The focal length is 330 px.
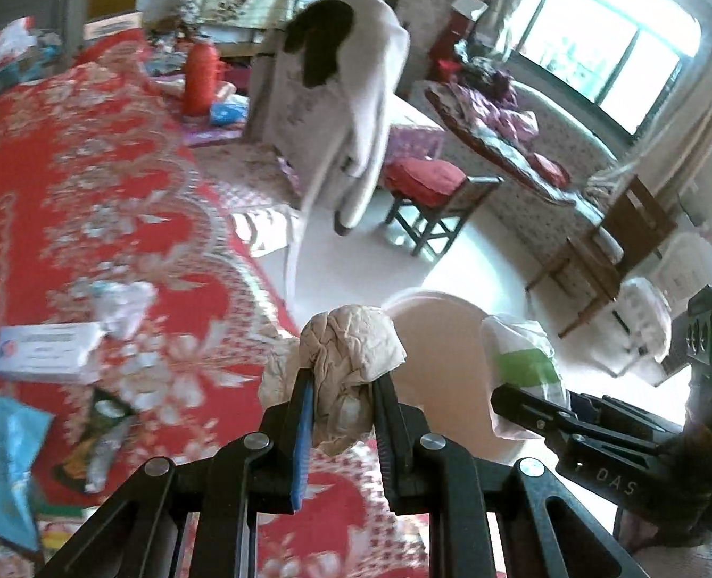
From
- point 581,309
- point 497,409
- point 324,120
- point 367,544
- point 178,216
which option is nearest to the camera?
point 497,409

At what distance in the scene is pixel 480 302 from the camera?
155.2 cm

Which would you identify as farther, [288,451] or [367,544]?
[367,544]

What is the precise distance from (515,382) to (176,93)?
1.624 m

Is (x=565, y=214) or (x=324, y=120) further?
(x=565, y=214)

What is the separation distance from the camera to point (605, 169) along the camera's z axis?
6.170 feet

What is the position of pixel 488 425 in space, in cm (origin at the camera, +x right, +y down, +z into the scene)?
(20.6, 20.8, 44.6)

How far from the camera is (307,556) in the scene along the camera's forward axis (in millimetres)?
173

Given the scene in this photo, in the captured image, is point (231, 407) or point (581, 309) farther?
point (581, 309)

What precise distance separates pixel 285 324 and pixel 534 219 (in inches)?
82.68

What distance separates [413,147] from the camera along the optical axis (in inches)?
65.73

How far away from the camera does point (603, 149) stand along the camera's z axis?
1863mm

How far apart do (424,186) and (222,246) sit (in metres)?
1.170

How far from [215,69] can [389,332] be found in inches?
49.19

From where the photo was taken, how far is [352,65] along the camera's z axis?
53.3 cm

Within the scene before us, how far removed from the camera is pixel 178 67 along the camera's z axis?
1.600m

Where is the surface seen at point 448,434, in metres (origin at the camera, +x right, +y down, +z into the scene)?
(0.169, 0.261, 0.535)

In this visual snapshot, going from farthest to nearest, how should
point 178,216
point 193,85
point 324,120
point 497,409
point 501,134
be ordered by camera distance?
point 501,134
point 193,85
point 324,120
point 178,216
point 497,409

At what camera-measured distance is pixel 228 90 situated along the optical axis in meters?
1.047

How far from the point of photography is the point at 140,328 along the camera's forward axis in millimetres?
236

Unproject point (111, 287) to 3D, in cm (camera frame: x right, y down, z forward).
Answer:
(-19.8, -0.3, 21.3)

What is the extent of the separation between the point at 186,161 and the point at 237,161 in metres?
0.533

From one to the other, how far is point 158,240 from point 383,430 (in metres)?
0.312
